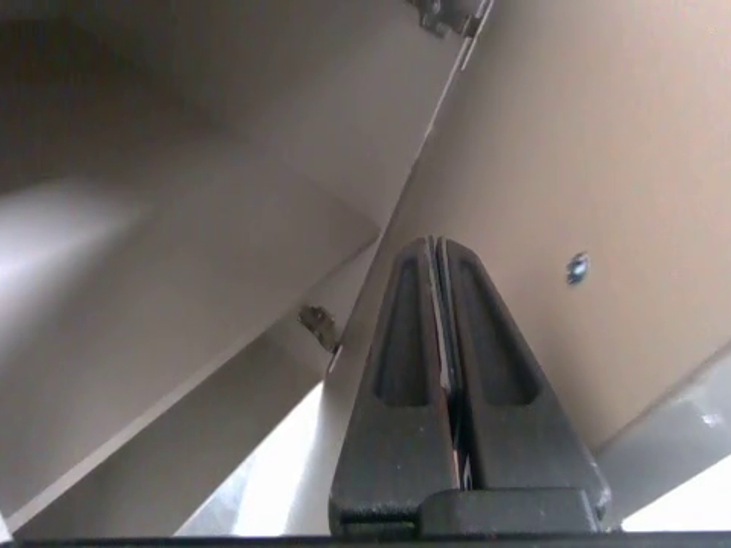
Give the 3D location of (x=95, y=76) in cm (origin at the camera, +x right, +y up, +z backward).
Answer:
(-29.4, 21.6, -55.9)

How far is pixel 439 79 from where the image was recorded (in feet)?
1.31

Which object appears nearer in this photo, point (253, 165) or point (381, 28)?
point (381, 28)

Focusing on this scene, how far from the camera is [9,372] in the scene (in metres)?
0.30

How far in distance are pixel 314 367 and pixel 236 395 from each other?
0.346 ft

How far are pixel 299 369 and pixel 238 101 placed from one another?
1.145 ft

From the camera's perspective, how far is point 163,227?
429 millimetres

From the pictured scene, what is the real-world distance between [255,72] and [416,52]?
179mm

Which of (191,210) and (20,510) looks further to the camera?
(191,210)

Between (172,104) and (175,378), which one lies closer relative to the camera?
(175,378)

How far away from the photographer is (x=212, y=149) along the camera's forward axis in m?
0.52

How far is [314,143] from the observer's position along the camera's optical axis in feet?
1.64

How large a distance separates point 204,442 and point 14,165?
1.120 ft

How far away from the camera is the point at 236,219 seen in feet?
1.50

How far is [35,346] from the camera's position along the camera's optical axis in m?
0.32

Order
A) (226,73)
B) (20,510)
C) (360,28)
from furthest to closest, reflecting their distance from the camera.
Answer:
(226,73)
(360,28)
(20,510)

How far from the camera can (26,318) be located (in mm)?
331

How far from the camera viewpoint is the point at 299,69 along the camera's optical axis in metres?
0.47

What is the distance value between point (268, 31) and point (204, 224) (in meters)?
0.19

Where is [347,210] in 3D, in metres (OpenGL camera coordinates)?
(-0.017, 0.064, -0.509)

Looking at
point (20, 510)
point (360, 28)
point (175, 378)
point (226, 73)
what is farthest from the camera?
point (226, 73)

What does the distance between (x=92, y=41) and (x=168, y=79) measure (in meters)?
0.12

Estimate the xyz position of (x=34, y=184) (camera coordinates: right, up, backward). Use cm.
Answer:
(-27.1, 7.3, -42.1)
